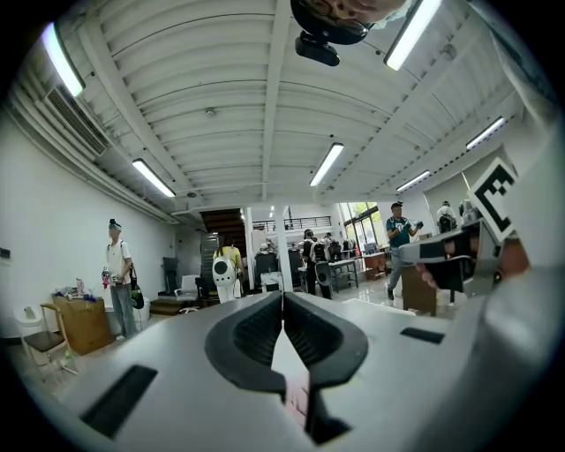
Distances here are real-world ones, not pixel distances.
The point at (342,207) and the point at (356,205) sit about 67 centimeters from each other.
From the viewpoint, the point at (190,230) is farther than the point at (168,172) by approximately 232 centimeters.
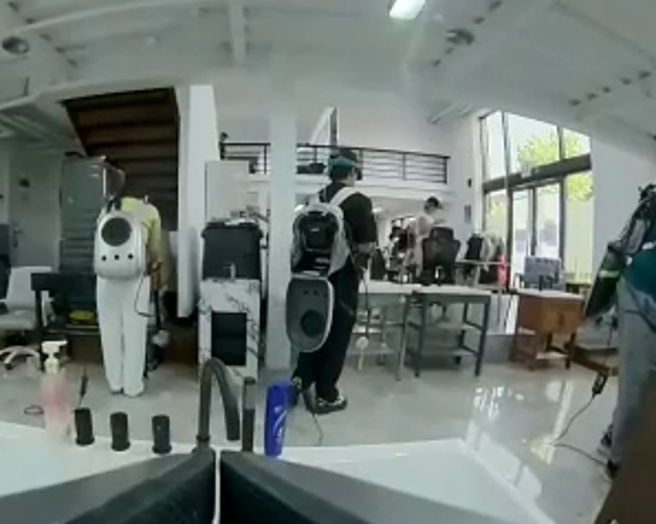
The point at (20,40) and the point at (443,249) sit about 500 centimeters from each other.
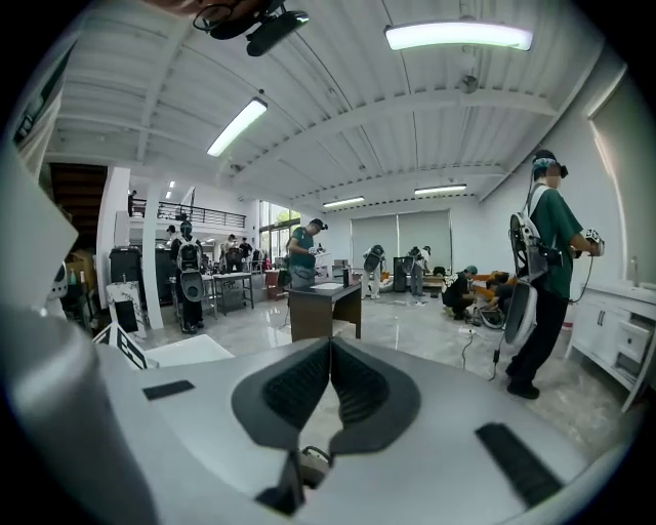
The point at (244,330) and the point at (270,147) sit about 296 centimeters from each other.
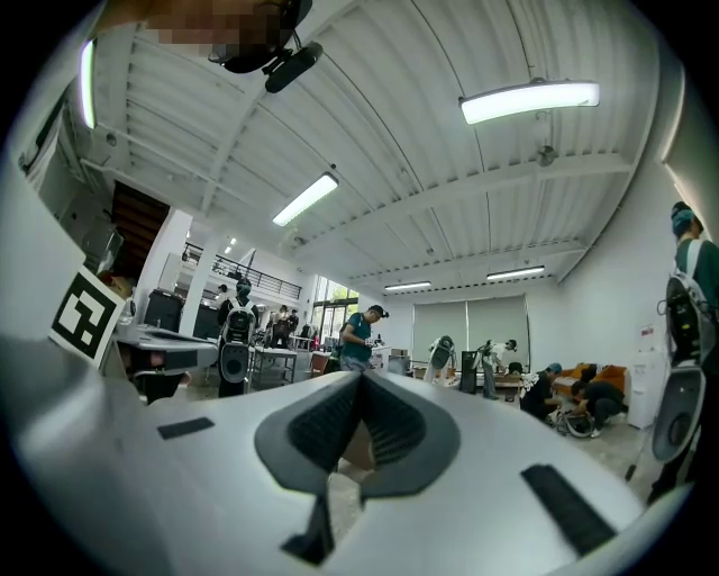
The point at (347,357) and the point at (305,297) sit about 506 centimeters from each other.
